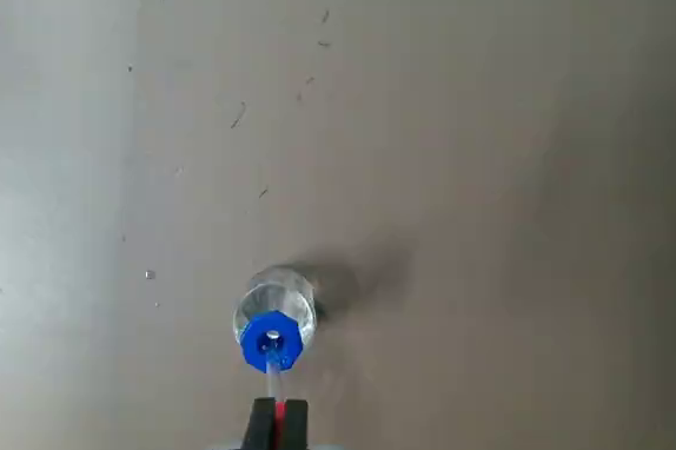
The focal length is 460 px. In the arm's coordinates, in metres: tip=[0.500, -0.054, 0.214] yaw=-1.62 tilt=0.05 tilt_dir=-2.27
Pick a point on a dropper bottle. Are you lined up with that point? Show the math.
Dropper bottle: pixel (273, 313)
Spot straight below the gripper: (286, 330)
Gap right in the picture ~ -0.007 m
Gap up in the picture ~ 0.010 m
Picture right, in the arm's axes = (cos(yaw), sin(yaw)) = (cos(-1.62), sin(-1.62)) = (-0.049, -0.999)
Picture up, in the arm's axes = (-sin(yaw), cos(yaw)) = (0.999, -0.049)
Move = gap right * picture right + gap up * picture up = -0.007 * (-0.049, -0.999) + 0.010 * (0.999, -0.049) = (0.010, 0.007) m
Goal = tip + move = (0.500, -0.054) + (0.010, 0.007) = (0.510, -0.047) m
Distance to move = sqrt(0.010**2 + 0.007**2) = 0.012 m
Lined up (within 0.02 m)? 0.012 < 0.02, so yes
